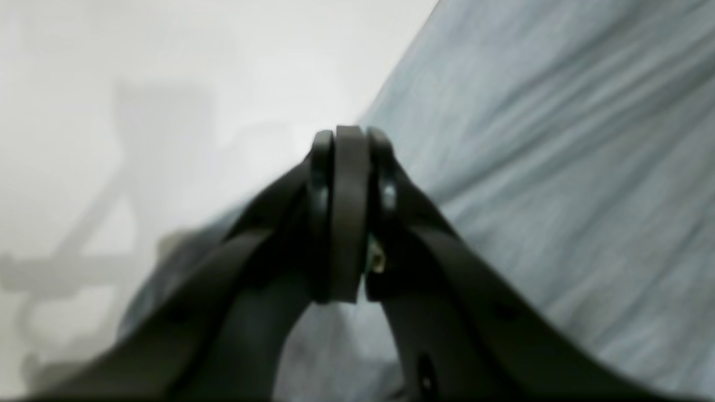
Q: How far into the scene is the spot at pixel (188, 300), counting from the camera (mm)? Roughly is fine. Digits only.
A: 66
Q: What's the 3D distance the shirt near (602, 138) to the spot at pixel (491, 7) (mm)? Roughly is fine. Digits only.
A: 100
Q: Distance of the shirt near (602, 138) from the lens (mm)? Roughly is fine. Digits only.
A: 240
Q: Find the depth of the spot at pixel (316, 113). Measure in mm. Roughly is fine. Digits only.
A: 199
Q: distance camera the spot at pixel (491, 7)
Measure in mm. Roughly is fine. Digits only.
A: 227
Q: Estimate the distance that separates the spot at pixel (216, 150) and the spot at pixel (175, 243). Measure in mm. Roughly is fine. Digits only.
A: 47
